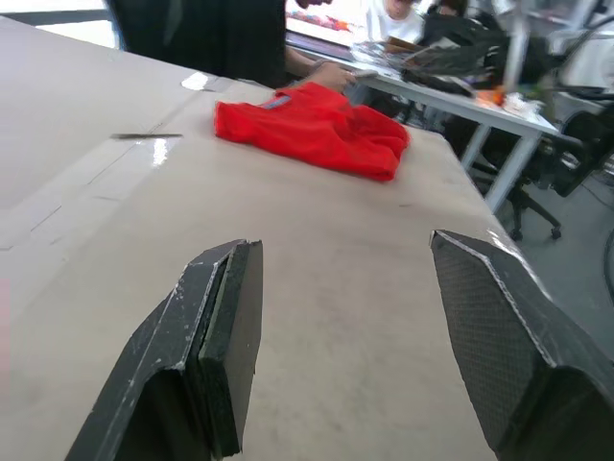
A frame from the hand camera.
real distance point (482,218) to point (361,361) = 27 cm
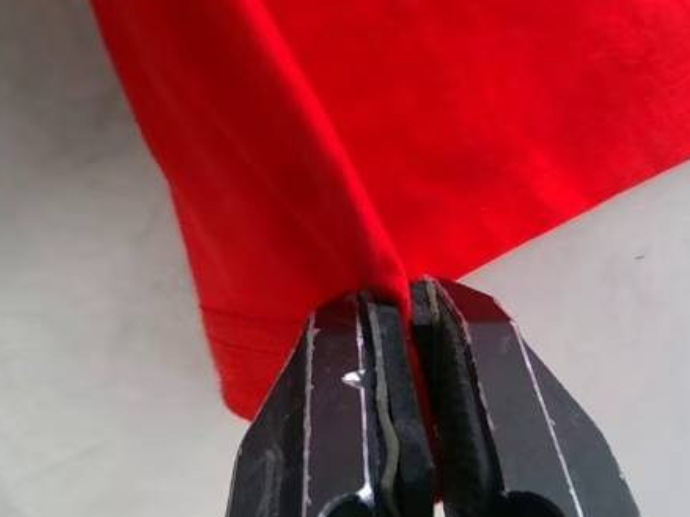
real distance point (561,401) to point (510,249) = 7 cm
